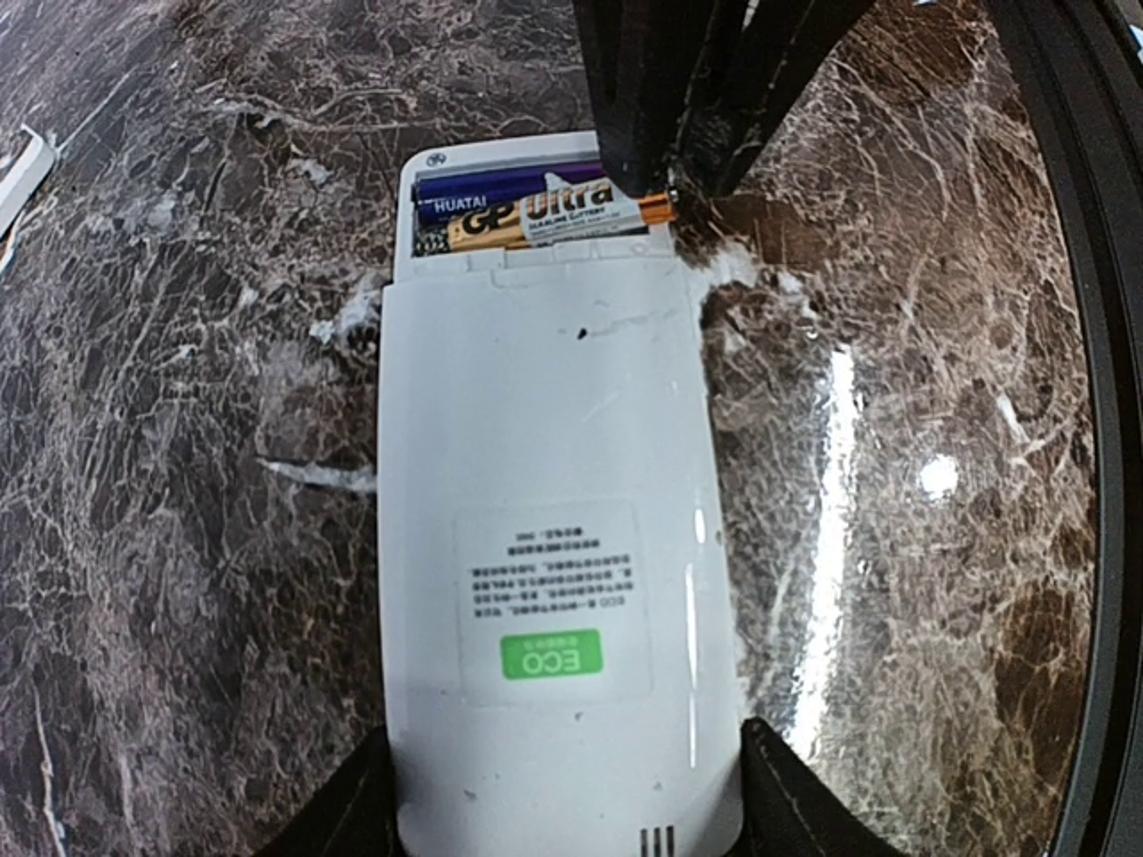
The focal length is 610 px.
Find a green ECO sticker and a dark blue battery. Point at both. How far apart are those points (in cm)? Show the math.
Green ECO sticker: at (568, 652), depth: about 8.6 cm
Dark blue battery: at (447, 197), depth: about 11.3 cm
Offset in the image plane: about 8.1 cm
Depth offset = 11.3 - 8.6 = 2.7 cm
Total distance = sqrt(offset in the image plane^2 + depth offset^2) = sqrt(8.1^2 + 2.7^2) = 8.5 cm
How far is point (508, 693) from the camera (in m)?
0.08
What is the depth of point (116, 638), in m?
0.11
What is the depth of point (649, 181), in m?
0.09
